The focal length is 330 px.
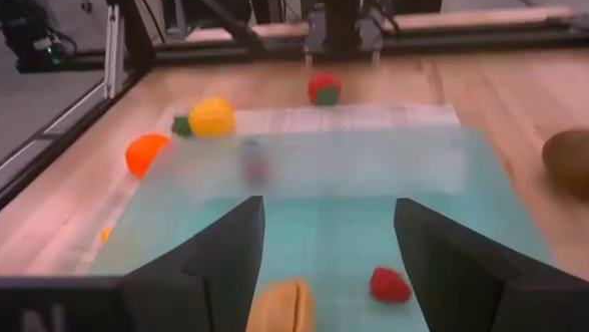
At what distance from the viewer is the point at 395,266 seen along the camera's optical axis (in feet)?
0.79

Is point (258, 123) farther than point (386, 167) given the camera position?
Yes

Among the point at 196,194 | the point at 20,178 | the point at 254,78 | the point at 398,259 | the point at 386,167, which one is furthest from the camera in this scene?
the point at 254,78

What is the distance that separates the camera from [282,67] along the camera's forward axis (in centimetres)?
53.4

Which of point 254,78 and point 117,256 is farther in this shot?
point 254,78

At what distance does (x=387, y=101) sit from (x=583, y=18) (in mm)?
360

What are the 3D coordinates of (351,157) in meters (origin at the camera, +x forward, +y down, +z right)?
(0.282, -0.007, 0.049)

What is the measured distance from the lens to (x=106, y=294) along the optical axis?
0.04 meters

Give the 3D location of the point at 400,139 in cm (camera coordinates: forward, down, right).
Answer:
(26.6, -2.1, 8.7)

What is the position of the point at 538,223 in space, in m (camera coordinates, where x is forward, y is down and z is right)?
(0.258, 0.046, 0.197)

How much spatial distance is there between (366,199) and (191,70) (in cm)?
41.9

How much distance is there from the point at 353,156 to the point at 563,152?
6.88 inches

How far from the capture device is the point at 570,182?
0.26m

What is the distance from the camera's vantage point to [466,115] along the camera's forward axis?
1.239 ft

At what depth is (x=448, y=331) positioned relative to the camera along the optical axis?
76mm

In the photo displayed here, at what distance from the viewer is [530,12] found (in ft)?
1.81

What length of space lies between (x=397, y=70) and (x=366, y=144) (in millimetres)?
261

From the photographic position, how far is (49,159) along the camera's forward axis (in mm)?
410

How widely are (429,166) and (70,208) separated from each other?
356 millimetres

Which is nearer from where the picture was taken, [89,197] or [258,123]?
[89,197]

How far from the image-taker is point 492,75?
1.440 ft

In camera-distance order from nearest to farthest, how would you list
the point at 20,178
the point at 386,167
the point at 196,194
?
the point at 386,167 < the point at 196,194 < the point at 20,178

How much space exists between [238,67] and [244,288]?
0.52 meters
